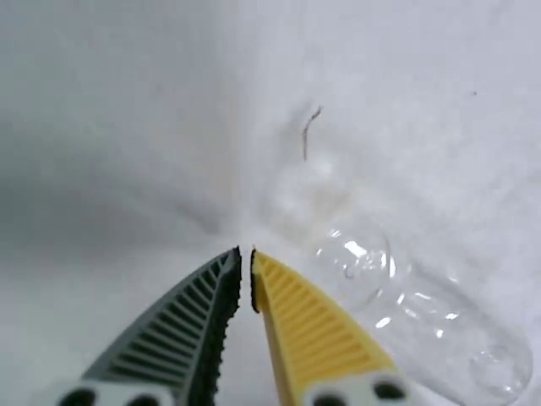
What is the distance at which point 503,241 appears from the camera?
138 millimetres

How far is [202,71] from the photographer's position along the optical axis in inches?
3.82

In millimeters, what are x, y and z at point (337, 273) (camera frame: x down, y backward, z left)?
(26, -142, -24)

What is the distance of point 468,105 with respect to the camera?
0.351 feet

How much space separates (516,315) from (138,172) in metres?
0.16

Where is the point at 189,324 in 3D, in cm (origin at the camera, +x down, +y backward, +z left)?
(3.0, -9.5, 2.1)

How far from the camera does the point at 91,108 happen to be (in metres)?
0.10

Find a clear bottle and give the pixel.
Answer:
(407, 321)

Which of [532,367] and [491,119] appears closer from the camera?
[491,119]

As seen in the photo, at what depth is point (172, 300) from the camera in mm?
101

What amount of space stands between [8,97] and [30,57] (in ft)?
0.04

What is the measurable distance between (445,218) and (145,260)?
103 millimetres

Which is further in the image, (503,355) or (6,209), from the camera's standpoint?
(503,355)

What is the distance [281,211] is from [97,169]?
0.06 meters

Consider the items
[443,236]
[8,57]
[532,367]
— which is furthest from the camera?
[532,367]

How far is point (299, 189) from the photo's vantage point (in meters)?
0.12

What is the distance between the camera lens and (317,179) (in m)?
0.12

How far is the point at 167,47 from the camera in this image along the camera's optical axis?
3.71 inches
